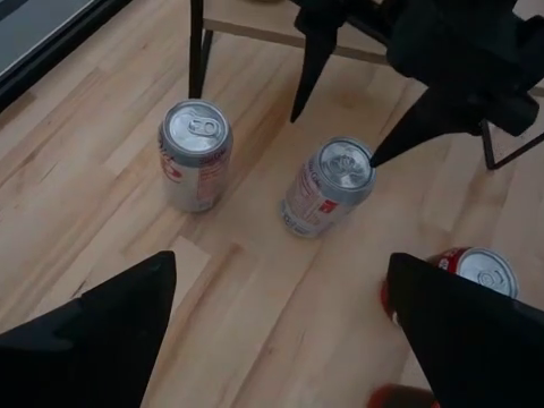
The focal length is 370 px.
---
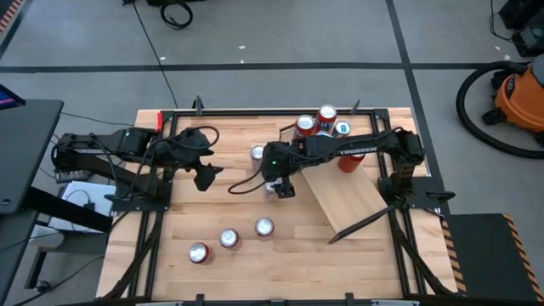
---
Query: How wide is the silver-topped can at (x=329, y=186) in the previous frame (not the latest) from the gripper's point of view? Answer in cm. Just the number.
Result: 5.8
